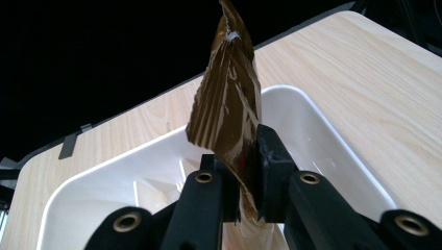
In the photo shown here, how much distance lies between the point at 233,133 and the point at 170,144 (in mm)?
135

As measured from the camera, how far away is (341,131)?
25.6cm

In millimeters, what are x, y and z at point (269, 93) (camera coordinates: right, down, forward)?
(43, -28, 198)

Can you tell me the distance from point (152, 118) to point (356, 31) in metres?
0.34

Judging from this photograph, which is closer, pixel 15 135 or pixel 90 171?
pixel 90 171

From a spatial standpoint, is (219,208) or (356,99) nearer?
(219,208)

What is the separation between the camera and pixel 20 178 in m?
0.35

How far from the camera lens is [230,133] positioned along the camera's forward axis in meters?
0.08

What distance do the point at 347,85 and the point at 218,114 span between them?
274 mm

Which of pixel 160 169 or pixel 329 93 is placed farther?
pixel 329 93

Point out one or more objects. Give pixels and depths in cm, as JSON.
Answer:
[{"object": "crinkled brown foil packet", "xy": [226, 94], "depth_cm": 7.4}]

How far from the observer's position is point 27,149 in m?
1.16

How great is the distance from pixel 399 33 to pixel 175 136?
1.28m

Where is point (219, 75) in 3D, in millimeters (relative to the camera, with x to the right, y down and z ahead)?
(0, -16, 72)

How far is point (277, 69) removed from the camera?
1.105 feet

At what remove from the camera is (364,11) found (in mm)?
1024

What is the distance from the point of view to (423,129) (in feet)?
0.76

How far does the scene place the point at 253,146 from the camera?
8.8cm
